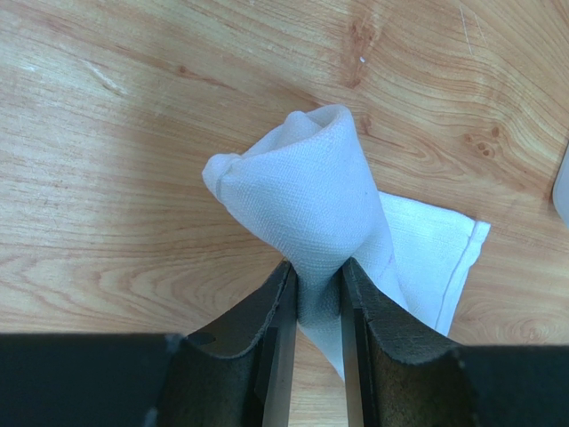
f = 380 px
Between the spot at pixel [63, 29] and the spot at pixel [453, 93], the one lying at greater depth is the spot at pixel [453, 93].
Of the spot at pixel [504, 293] and the spot at pixel [69, 275], the more distant from the viewpoint is the spot at pixel [504, 293].
Comparing the spot at pixel [16, 188] and the spot at pixel [59, 361], the smaller distance from the camera belongs to the spot at pixel [59, 361].
From the viewpoint of this photo, the spot at pixel [228, 239] is 161 mm away.
Straight-line distance, the spot at pixel [16, 188] to the spot at pixel [63, 29]: 52 mm.
Straight-line distance, the spot at pixel [228, 239] to the spot at pixel [59, 361]: 127 mm.
